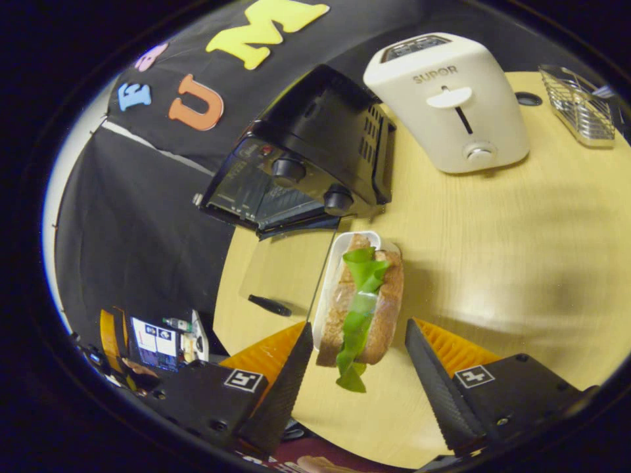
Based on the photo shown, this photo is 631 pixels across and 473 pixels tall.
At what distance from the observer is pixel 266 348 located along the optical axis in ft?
0.317

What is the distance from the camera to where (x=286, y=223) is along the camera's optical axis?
388 millimetres

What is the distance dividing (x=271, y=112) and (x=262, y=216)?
32.6 cm

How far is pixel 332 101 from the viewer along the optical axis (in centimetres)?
20.5

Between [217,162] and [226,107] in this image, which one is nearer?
[226,107]

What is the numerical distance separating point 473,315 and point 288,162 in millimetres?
231

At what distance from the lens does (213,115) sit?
0.647 metres

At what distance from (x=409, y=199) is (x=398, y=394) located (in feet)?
0.882

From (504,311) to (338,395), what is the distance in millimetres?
230

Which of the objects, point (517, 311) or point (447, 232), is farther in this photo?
point (447, 232)

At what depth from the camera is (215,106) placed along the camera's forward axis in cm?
59.1

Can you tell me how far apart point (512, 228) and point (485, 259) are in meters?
0.047

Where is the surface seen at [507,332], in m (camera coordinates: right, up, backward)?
(0.155, -0.092, -0.102)

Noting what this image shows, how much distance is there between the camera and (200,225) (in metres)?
1.175

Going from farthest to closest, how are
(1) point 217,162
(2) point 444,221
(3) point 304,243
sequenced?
(1) point 217,162, (3) point 304,243, (2) point 444,221

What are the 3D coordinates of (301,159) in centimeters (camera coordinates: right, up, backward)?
(-1.5, 7.8, -18.0)

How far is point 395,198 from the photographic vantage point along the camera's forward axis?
0.266 m

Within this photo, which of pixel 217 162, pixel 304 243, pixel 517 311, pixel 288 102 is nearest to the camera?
pixel 517 311

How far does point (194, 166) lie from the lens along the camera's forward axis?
0.992 m

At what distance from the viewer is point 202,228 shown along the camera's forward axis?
1.195 meters

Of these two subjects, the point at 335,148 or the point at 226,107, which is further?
the point at 226,107

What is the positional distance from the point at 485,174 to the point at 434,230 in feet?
0.341

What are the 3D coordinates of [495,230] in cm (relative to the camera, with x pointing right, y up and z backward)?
(17.2, 0.8, -14.8)
